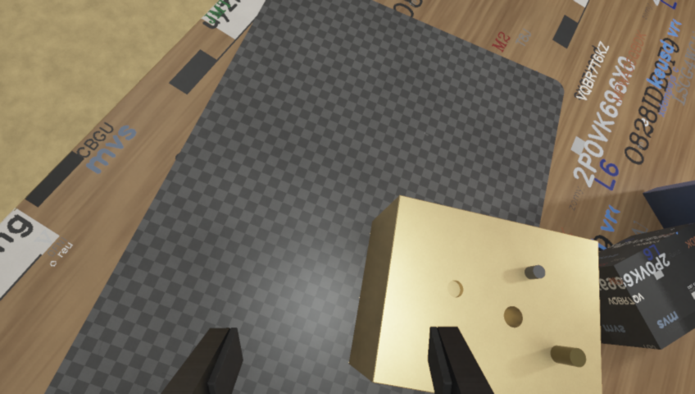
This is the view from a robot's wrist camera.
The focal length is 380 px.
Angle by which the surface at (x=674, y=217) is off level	57 degrees
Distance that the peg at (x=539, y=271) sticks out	0.3 inches
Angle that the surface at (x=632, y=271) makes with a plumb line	90 degrees
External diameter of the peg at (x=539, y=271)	0.3 inches
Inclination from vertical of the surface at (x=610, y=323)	0 degrees
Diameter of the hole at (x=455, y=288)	0.4 inches
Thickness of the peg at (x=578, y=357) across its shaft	0.4 inches
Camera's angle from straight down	19 degrees
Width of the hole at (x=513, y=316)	0.5 inches
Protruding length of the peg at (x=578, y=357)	0.6 inches
